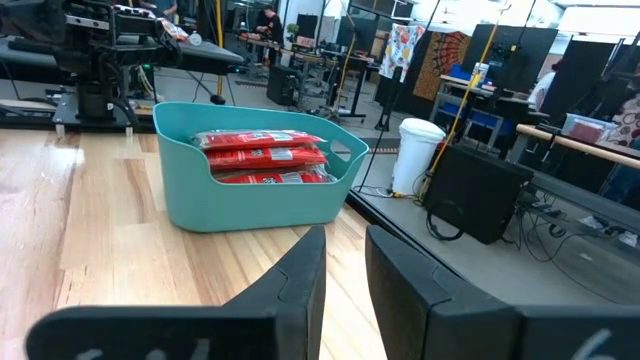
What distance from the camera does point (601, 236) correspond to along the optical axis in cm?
237.2

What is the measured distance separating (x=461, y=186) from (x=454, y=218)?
25.4 centimetres

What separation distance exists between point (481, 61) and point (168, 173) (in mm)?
3027

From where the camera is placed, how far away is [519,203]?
7.904ft

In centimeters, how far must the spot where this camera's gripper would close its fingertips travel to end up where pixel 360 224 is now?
39.7

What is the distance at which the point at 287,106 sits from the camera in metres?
4.734

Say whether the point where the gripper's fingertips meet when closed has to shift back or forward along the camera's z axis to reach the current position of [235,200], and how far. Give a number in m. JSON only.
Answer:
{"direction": "forward", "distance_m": 0.271}

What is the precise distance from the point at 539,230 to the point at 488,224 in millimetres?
818

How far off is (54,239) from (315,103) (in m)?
4.734

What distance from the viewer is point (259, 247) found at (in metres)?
0.397

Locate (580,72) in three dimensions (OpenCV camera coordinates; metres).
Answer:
(2.156, -0.893, 2.623)

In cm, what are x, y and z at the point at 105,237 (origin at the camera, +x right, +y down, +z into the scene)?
(-23.5, 6.2, 35.5)

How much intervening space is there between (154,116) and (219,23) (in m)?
0.982

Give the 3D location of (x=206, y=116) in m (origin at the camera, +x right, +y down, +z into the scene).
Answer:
(-0.166, -0.096, 0.481)

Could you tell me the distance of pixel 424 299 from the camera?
0.063 meters

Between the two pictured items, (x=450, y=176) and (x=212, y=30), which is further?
(x=450, y=176)

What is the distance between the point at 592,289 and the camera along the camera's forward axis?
205.4 cm

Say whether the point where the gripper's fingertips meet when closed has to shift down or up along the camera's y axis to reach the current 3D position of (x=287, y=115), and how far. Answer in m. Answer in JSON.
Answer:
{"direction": "up", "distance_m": 0.131}

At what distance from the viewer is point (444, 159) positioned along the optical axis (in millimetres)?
2409

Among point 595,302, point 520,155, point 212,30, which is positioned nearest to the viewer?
point 212,30

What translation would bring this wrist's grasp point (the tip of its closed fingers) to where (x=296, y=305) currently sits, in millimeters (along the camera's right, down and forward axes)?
(-14, 3, -53)

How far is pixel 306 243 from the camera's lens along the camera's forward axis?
0.296 ft

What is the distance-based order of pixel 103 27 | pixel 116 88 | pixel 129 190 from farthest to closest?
pixel 116 88 → pixel 103 27 → pixel 129 190

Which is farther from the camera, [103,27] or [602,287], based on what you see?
[602,287]

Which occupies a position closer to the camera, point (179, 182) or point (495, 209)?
point (179, 182)

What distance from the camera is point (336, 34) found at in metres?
4.622
